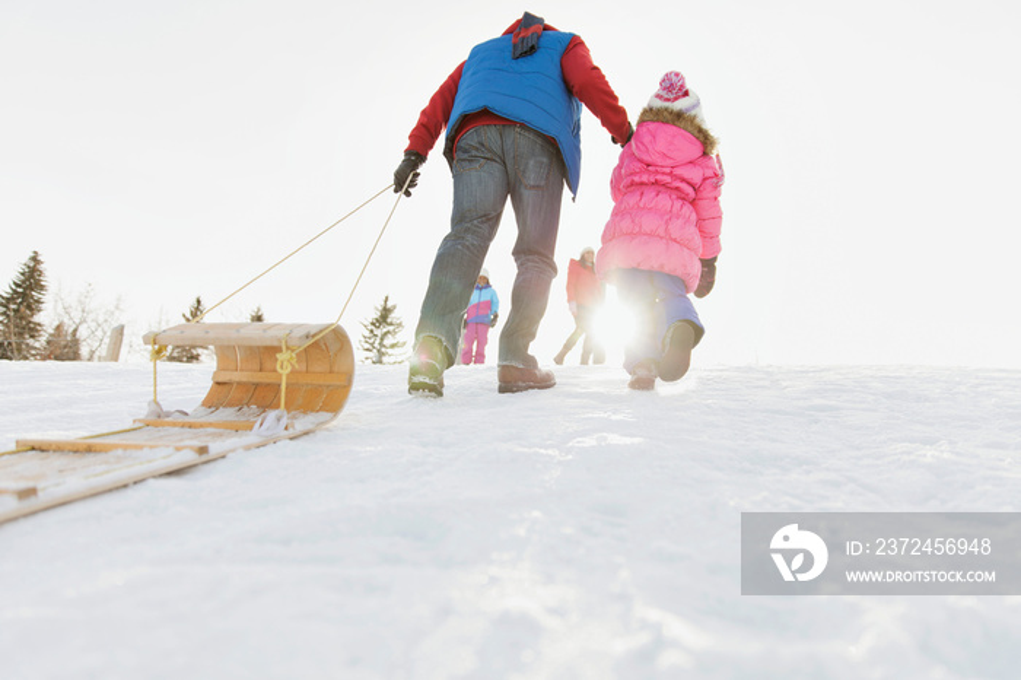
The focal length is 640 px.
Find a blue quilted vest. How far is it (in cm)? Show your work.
Location: (522, 95)
Opposite edges: (468, 60), (581, 132)
Span in pixels = sqrt((581 - 468)^2 + (132 - 60)^2) = 134 px
Actual span ≈ 54.0 cm
Depth = focal length * actual span / span in pixels = 640 * 54.0 / 134 = 257.9 cm
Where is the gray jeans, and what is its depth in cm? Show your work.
Location: (476, 231)
Opposite edges: (452, 362), (517, 126)
Span in pixels = sqrt((517 - 452)^2 + (362 - 126)^2) = 245 px
Actual span ≈ 99.9 cm
Depth = focal length * actual span / span in pixels = 640 * 99.9 / 245 = 261.0 cm
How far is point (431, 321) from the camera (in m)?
2.501
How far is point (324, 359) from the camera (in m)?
2.160
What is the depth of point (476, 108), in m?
2.550
